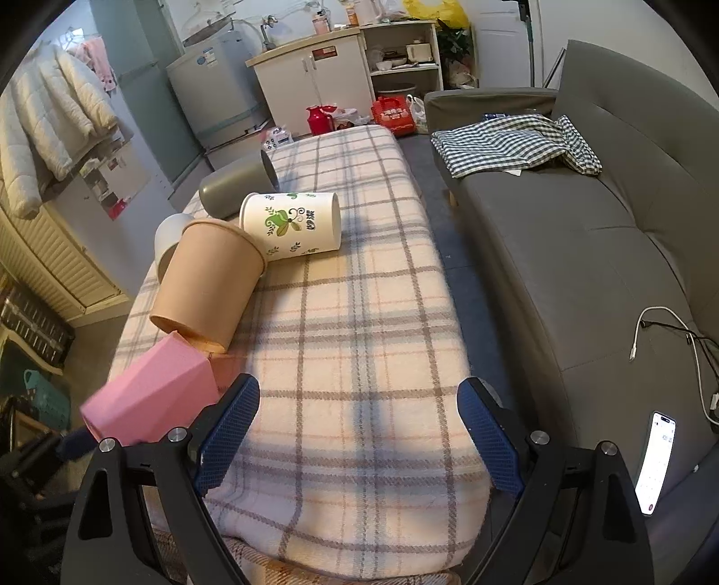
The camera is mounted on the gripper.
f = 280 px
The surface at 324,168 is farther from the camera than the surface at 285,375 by 17.7 cm.
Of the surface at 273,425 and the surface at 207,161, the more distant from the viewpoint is the surface at 207,161.
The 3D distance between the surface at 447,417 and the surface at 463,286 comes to 71.2 cm.
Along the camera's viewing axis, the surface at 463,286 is 80.5 cm out.
